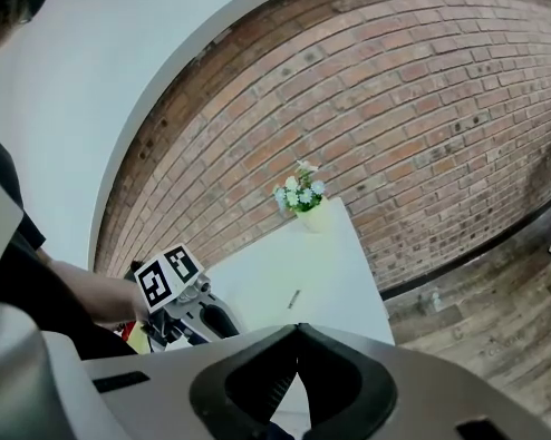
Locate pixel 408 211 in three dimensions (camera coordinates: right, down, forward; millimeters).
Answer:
(549, -53, 579)

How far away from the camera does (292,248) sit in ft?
1.723

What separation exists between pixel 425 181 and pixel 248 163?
2.251 ft

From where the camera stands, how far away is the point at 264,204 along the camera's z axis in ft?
2.257

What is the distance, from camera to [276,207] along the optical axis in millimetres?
688

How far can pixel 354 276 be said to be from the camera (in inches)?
11.38

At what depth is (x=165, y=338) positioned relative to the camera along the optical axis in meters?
0.208

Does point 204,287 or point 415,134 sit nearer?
point 204,287

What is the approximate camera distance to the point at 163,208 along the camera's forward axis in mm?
789

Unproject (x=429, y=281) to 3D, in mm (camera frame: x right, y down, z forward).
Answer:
(904, 340, 707)

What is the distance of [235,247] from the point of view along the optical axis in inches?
32.57

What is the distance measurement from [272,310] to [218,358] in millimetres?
352

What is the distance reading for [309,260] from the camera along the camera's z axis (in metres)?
0.425

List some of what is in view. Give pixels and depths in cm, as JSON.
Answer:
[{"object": "brick wall", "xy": [409, 104], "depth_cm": 41.1}]

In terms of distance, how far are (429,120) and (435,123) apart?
1.01 inches

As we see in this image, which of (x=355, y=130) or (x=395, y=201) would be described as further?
(x=395, y=201)

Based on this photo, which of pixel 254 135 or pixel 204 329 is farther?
pixel 254 135

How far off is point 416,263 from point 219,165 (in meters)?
1.051
